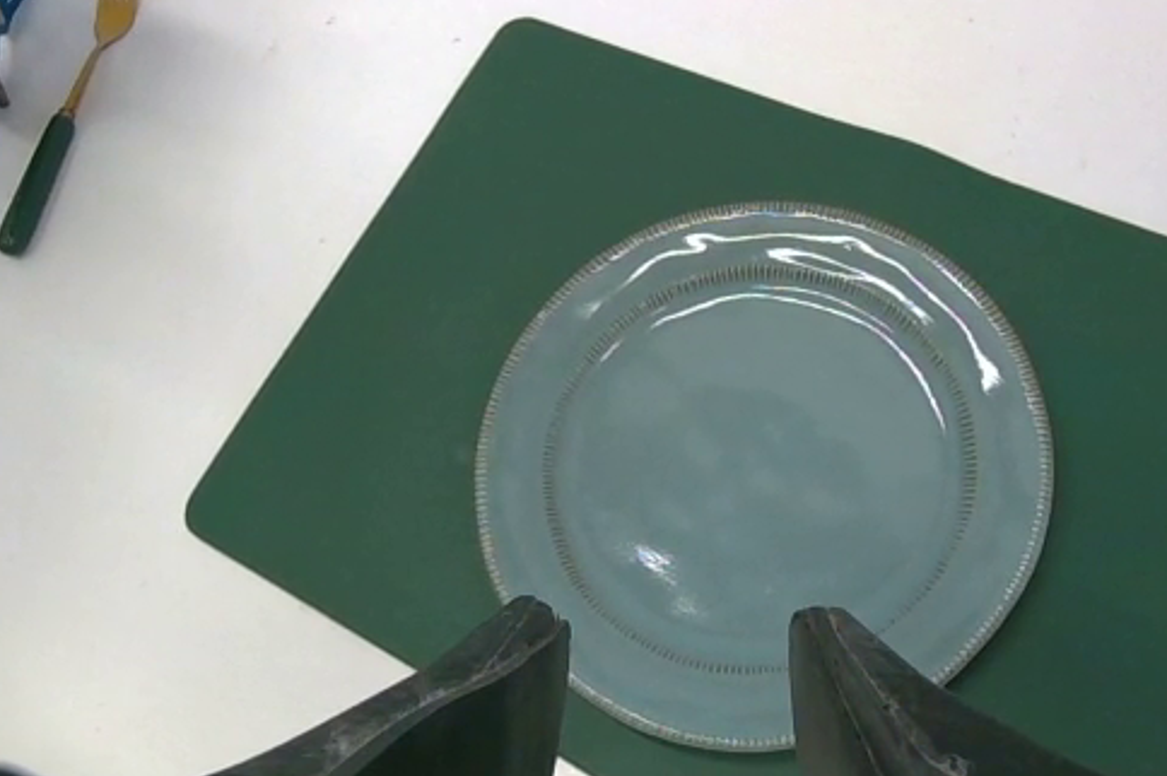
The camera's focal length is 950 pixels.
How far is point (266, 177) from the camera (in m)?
0.468
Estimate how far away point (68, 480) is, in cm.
43.5
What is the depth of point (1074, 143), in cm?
40.2
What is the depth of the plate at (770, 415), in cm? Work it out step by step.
Real size ≈ 22.1 cm
Edges: (494, 585), (1022, 354)
Apparent size = √((1022 - 494)² + (585 - 354)²) = 576 px
Distance from the camera = focal length · real size / apparent size = 950 · 22.1 / 576 = 36.4 cm
